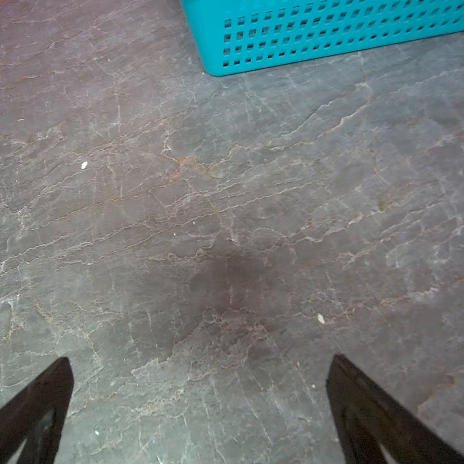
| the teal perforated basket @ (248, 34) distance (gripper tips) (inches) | 9.5 |
